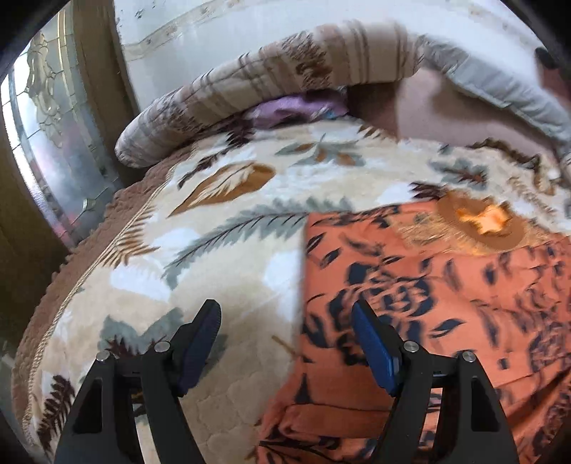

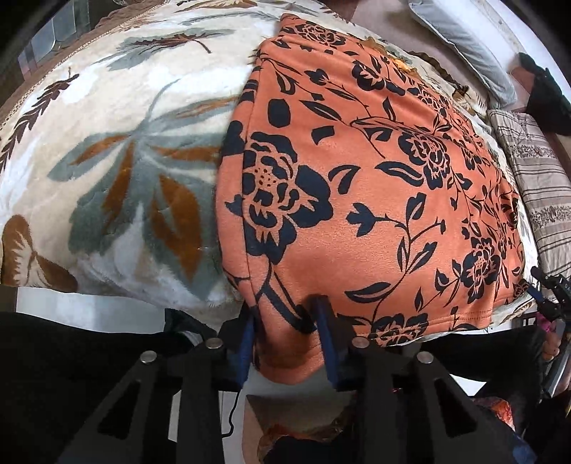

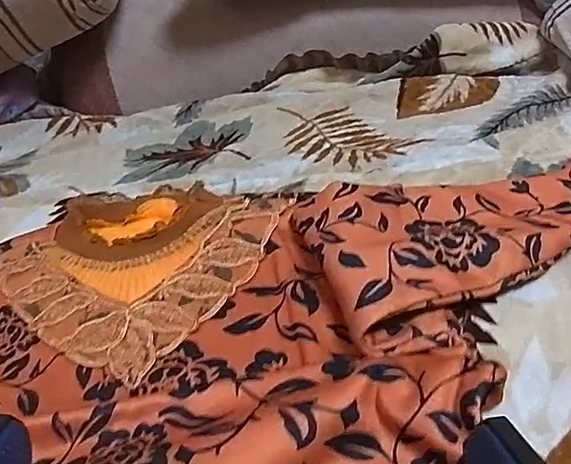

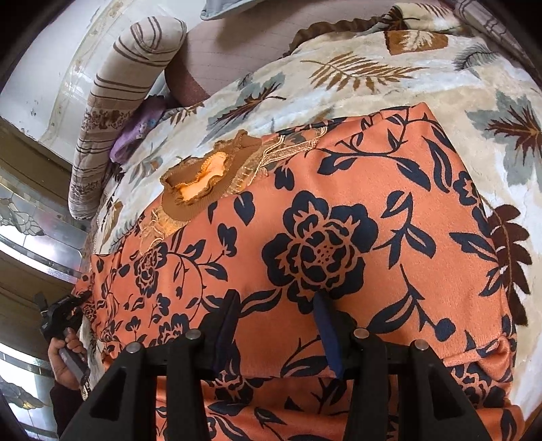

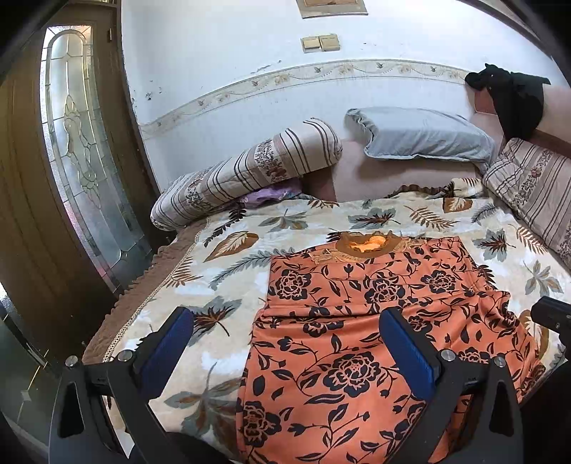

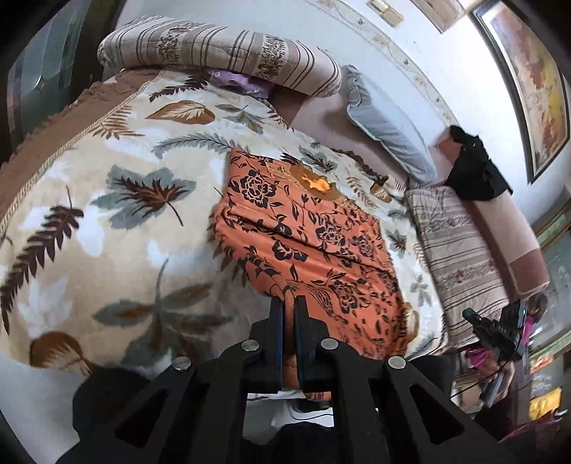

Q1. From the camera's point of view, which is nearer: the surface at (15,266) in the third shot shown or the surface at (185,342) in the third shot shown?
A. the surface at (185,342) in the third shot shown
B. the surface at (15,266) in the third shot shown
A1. A

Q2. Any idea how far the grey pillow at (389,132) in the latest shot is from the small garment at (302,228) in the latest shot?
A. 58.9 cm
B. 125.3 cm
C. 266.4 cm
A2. A

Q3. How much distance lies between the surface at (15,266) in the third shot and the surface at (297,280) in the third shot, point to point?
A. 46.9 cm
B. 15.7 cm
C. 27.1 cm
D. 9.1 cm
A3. C

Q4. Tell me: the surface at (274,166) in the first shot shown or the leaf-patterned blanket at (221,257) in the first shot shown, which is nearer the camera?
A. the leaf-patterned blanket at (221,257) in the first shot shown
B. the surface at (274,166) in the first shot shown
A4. A

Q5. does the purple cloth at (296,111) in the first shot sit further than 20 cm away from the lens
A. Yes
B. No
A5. A

